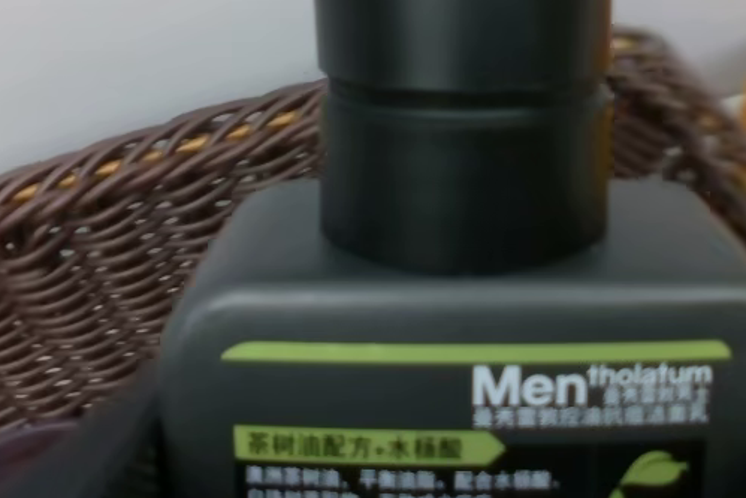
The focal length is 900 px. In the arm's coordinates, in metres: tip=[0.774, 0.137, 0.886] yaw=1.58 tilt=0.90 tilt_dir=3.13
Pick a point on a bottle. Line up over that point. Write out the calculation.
Bottle: pixel (468, 277)
Spot straight below the gripper: (456, 371)
Gap right in the picture ≈ 0.000 m
Gap up in the picture ≈ 0.002 m
Picture right, in the arm's axes = (cos(yaw), sin(yaw)) = (cos(1.58), sin(1.58)) = (-0.009, 1.000)
Picture up, in the arm's axes = (-sin(yaw), cos(yaw)) = (-1.000, -0.009)
Move = gap right * picture right + gap up * picture up = 0.000 * (-0.009, 1.000) + 0.002 * (-1.000, -0.009) = (-0.002, 0.000) m
Goal = tip + move = (0.774, 0.137) + (-0.002, 0.000) = (0.772, 0.137) m
Distance to move = sqrt((-0.002)^2 + 0.000^2) = 0.002 m
Lined up before moving (within 0.02 m)? 0.002 < 0.02, so yes
